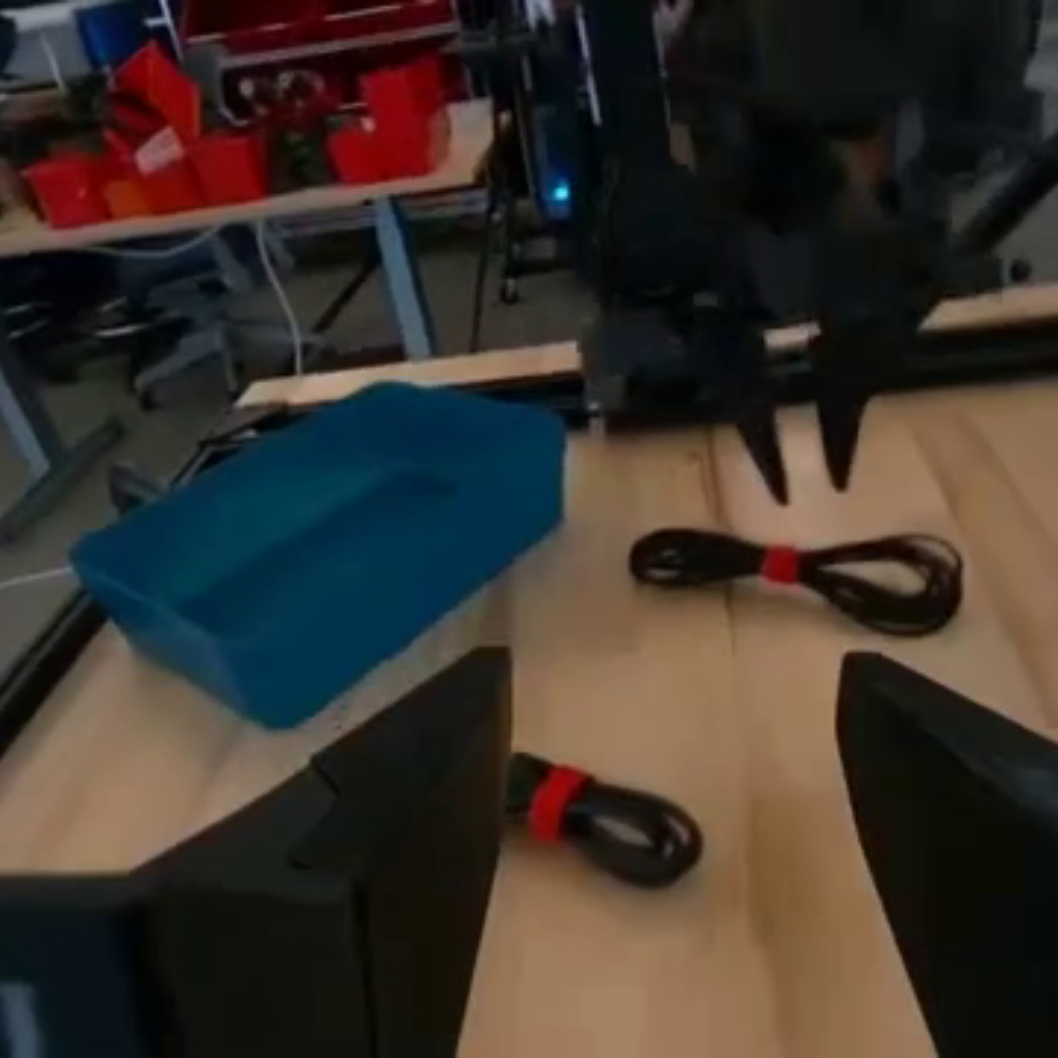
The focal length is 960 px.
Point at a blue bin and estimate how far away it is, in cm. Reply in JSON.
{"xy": [283, 571], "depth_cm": 62.4}
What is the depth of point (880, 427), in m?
0.680
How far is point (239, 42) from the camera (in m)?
3.696
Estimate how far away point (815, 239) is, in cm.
35.4
